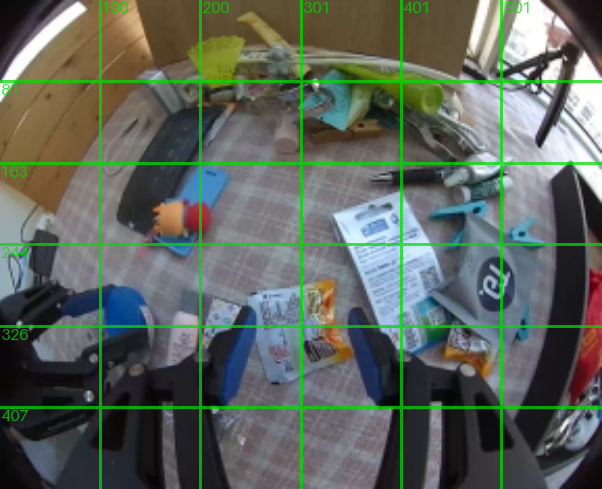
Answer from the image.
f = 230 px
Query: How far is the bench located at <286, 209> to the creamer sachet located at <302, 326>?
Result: 3.2 inches.
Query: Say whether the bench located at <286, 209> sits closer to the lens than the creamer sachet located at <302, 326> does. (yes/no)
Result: No.
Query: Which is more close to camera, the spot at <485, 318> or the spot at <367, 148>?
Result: The spot at <485, 318>.
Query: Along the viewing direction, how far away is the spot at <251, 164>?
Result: 7.0 inches.
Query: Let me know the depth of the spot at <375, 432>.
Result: 4.5 inches.
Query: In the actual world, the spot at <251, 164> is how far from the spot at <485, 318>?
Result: 8.2 inches.
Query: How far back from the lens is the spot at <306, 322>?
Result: 5.5 inches.
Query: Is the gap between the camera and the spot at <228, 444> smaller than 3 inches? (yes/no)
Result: No.
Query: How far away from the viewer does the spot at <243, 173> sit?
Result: 7.0 inches.
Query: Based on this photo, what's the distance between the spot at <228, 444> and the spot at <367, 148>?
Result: 10.1 inches.
